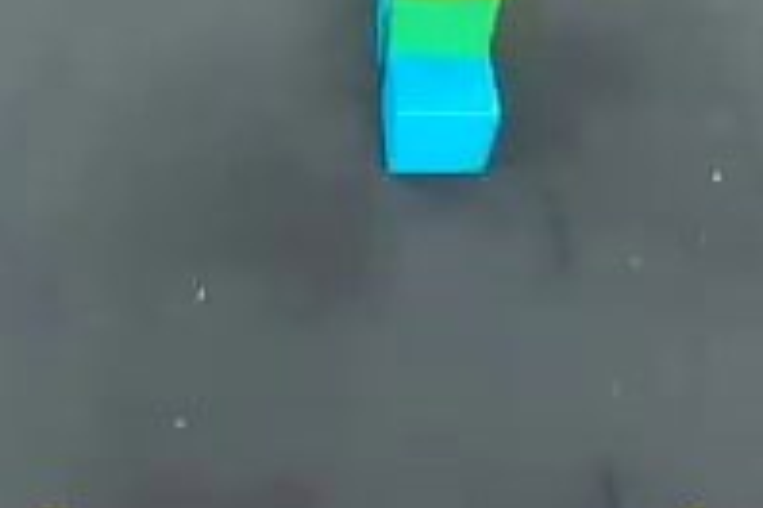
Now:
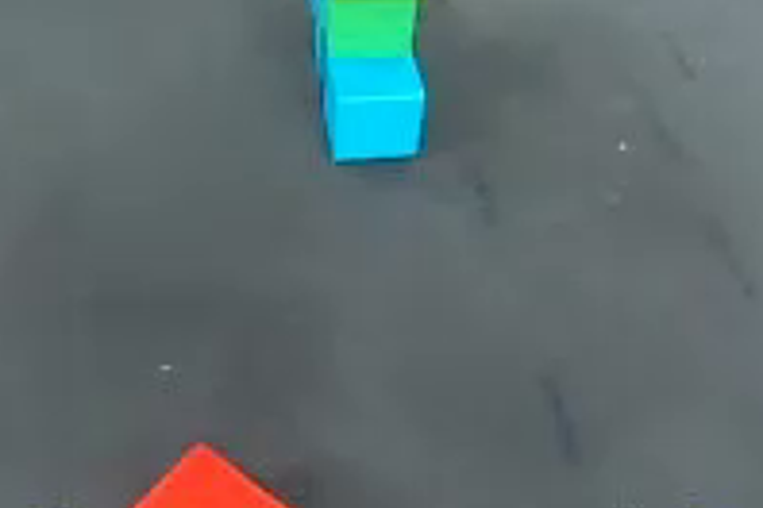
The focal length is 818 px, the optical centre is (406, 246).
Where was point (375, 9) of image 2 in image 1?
[451, 7]
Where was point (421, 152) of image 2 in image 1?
[489, 168]
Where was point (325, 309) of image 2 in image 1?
[361, 363]
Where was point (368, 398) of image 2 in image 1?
[400, 476]
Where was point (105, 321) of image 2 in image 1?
[113, 358]
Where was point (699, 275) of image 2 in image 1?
out of view
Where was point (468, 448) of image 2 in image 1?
out of view
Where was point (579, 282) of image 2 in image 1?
[650, 346]
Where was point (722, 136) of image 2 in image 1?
out of view
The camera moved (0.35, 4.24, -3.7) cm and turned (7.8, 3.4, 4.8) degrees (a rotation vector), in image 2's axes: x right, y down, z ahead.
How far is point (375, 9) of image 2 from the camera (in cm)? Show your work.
In image 1: (451, 7)
Lens distortion: too large to triangulate
Estimated depth ≈ 26.2 cm
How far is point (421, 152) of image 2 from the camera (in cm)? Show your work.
In image 1: (489, 168)
Lens distortion: small
Without the rotation = (489, 168) rotated by (-7.8, -3.4, -4.8) degrees = (438, 275)
Disparity in y = 275 − 152 = 123 px
Pixels from centre = 275 − 246 = 29 px
Depth = (focal length × move down − pixels from centre × move ahead) ÷ disparity = (818 × 4.24 − 29 × (-3.7)) ÷ 123 = (3468.32 − (-107.3)) ÷ 123 = 3575.62 ÷ 123 = 29.1 cm
